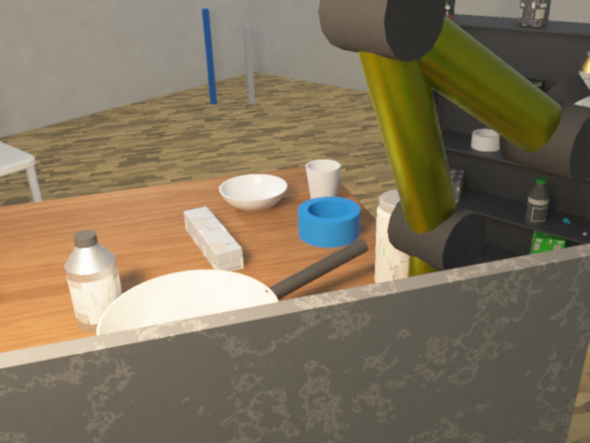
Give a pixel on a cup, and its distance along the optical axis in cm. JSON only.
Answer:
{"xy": [323, 179], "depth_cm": 116.3}

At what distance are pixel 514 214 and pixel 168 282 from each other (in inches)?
59.37

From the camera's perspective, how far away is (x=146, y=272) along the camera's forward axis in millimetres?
992

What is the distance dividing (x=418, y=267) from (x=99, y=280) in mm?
425

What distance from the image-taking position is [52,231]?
3.745 ft

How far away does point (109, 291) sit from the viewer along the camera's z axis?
0.832 metres

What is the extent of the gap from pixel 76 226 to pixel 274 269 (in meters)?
0.424

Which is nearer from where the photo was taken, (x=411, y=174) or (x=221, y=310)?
(x=411, y=174)

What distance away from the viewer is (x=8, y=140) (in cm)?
367.8

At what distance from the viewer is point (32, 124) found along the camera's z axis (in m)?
3.870

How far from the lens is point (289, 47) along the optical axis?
484.3 cm

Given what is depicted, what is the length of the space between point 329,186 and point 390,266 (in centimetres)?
32.3

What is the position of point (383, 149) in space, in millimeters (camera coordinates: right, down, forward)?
(487, -400, 3336)

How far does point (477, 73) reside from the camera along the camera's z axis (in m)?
0.566

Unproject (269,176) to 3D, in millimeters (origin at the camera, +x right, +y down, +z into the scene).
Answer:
(-53, -93, 1253)

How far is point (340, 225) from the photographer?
103.4 centimetres

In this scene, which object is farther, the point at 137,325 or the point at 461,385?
the point at 137,325

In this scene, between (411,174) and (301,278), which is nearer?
(411,174)
